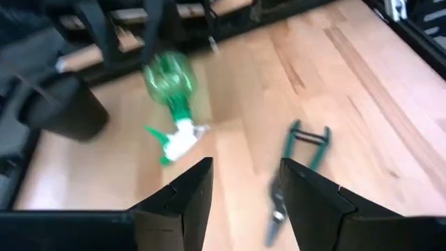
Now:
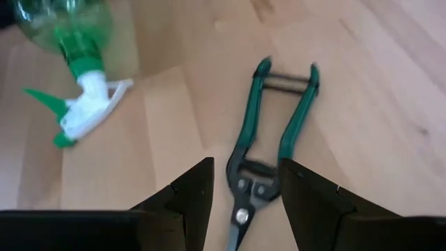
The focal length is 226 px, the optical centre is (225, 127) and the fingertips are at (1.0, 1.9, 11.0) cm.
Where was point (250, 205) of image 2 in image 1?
[282, 208]
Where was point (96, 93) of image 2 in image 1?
[186, 132]
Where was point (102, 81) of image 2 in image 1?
[190, 125]
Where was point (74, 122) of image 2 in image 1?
[172, 149]
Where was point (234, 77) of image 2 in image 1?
[276, 129]
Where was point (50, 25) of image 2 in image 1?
[165, 90]
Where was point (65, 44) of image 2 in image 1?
[172, 102]
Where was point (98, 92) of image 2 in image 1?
[188, 131]
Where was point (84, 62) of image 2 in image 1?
[181, 112]
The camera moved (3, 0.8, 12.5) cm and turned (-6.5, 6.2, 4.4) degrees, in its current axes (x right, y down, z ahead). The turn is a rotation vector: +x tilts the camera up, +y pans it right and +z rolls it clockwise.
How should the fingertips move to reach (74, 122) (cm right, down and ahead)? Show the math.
In image 1: (172, 149)
Lens distortion: small
Without the rotation = (172, 149) rotated by (6.5, -6.2, -4.4) degrees = (147, 129)
Disparity in x = 147 - 74 = 73 px
Pixels from centre = 147 - 225 = -78 px
Depth = (focal length * move right - pixels from centre * move ahead) / disparity = (226 * 3 - (-78) * 12.5) / 73 = (678 - (-975)) / 73 = 1653 / 73 = 22.6 cm
Right of the camera = (x - centre x) * depth / focal length = (74 - 225) * 22.6 / 226 = -15.1 cm
Down from the camera = (y - centre y) * depth / focal length = (122 - 127) * 22.6 / 226 = -0.5 cm
From the fingertips = (right, down, depth) - fingertips = (-15.1, -0.5, 22.6) - (1.0, 1.9, 11.0) = (-16.1, -2.4, 11.6) cm
Between the fingers? no
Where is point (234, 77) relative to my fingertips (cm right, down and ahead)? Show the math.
In image 1: (276, 129)
Lens distortion: small
Without the rotation = (276, 129) rotated by (6.5, -6.2, -4.4) degrees = (250, 101)
Disparity in y = 101 - 77 = 24 px
Pixels from centre = 101 - 127 = -26 px
Depth = (focal length * move down - pixels from centre * move ahead) / disparity = (226 * 0.8 - (-26) * 12.5) / 24 = (180.8 - (-325)) / 24 = 505.8 / 24 = 21.1 cm
Right of the camera = (x - centre x) * depth / focal length = (234 - 225) * 21.1 / 226 = 0.8 cm
Down from the camera = (y - centre y) * depth / focal length = (77 - 127) * 21.1 / 226 = -4.7 cm
From the fingertips = (right, down, depth) - fingertips = (0.8, -4.7, 21.1) - (1.0, 1.9, 11.0) = (-0.2, -6.6, 10.1) cm
Between the fingers? no
